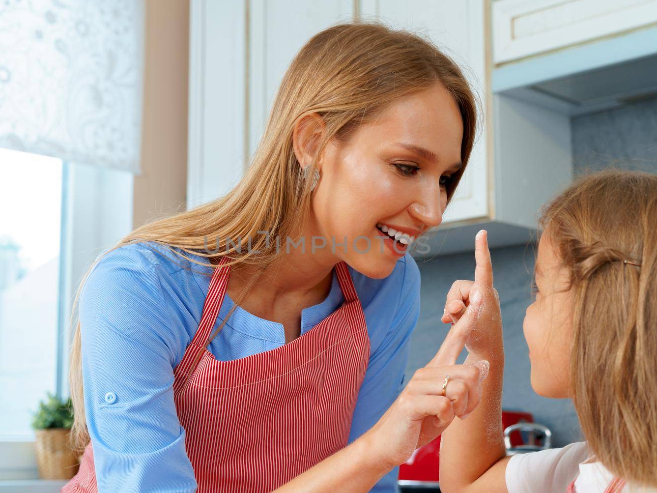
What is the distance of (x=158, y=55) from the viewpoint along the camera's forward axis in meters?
2.58

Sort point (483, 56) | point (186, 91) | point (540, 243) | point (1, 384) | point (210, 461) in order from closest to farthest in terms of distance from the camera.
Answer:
point (540, 243) < point (210, 461) < point (483, 56) < point (1, 384) < point (186, 91)

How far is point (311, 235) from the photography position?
120 centimetres

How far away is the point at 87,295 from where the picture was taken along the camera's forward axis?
104cm

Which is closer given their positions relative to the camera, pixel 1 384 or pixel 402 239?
pixel 402 239

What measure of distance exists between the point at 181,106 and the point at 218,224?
5.18 feet

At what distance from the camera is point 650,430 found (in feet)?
2.57

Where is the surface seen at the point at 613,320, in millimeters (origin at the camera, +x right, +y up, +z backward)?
(279, -72, -816)

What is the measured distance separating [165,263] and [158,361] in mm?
143

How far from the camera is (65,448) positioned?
2.11 meters

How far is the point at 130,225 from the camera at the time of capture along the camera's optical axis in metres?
2.43

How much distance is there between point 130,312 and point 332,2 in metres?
1.44

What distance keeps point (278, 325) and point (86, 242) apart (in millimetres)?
1439

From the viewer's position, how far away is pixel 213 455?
112cm

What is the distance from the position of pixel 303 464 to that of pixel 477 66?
1.08 meters

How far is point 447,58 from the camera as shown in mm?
1214

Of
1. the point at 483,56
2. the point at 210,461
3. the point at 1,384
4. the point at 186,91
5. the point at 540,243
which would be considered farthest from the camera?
the point at 186,91

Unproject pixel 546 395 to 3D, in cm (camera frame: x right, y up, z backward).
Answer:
(25, -17, -94)

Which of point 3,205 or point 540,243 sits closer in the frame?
point 540,243

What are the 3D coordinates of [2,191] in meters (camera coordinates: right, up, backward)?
(-0.91, 0.15, -2.30)

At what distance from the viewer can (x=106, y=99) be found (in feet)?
7.72

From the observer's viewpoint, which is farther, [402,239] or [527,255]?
[527,255]

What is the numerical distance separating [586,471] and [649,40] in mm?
1041
